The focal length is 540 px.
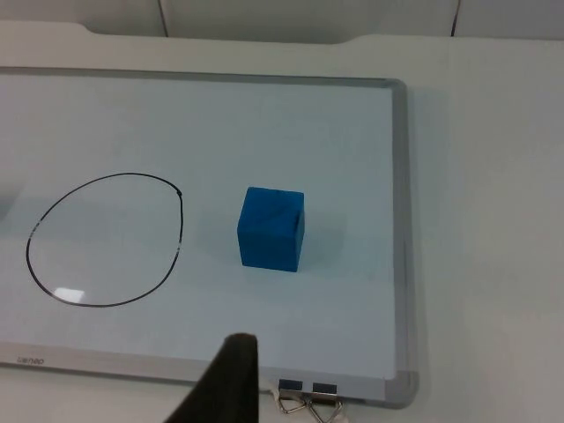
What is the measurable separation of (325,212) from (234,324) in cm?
14.3

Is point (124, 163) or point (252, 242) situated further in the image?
point (124, 163)

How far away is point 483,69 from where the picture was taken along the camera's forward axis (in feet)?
2.145

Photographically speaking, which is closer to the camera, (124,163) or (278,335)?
(278,335)

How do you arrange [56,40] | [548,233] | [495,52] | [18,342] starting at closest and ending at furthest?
[18,342]
[548,233]
[495,52]
[56,40]

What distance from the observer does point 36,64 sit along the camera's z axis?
27.79 inches

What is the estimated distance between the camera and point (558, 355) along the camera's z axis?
0.414 metres

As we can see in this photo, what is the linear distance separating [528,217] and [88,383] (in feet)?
1.338

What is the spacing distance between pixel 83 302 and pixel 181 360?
10.6 cm

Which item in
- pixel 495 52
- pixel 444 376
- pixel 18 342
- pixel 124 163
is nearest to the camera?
pixel 444 376

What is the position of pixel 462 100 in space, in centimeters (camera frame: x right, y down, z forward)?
(20.7, -14.4, 61.7)

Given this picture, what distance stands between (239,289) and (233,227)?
0.070 m

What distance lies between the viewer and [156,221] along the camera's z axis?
0.512 metres

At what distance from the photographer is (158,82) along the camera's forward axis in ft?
2.158

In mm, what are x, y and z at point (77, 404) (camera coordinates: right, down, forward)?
(-152, 133, 405)

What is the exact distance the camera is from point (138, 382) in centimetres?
41.3

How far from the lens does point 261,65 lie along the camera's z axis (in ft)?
2.237

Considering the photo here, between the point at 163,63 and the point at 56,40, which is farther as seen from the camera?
the point at 56,40

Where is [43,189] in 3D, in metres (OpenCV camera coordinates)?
(-0.240, -0.037, 0.548)

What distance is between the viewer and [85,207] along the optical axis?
529mm

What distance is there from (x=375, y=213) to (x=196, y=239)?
0.170m

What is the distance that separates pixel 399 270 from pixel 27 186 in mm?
380

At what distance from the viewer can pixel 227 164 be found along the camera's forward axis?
0.558 meters
